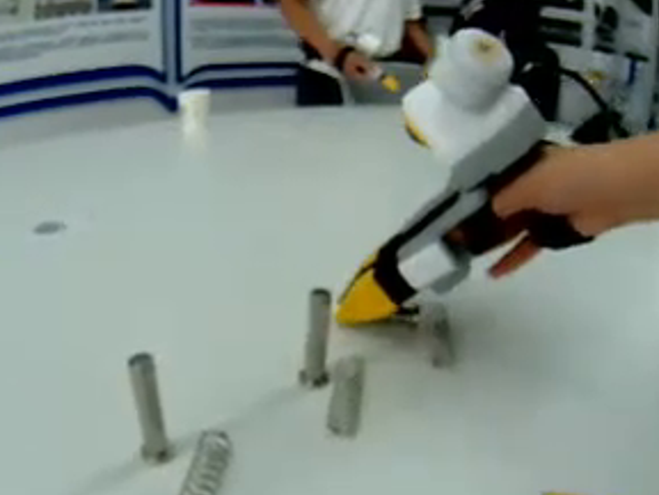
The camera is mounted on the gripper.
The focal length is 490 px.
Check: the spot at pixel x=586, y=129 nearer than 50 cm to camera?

No.

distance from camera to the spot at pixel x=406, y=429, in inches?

The spot at pixel x=406, y=429 lies at roughly 9.5 in from the camera.

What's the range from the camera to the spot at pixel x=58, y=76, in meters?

From the lens, the spot at pixel x=58, y=76 is about 1.813 m away.

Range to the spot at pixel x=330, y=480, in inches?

The spot at pixel x=330, y=480 has a depth from the camera of 8.1 in.

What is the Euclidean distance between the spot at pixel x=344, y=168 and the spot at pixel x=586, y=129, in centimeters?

The distance separating the spot at pixel x=344, y=168 and the spot at pixel x=586, y=129 is roughly 99.8 cm.

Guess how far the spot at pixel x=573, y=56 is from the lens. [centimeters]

The camera is separated from the spot at pixel x=573, y=56 by 231.9 cm.

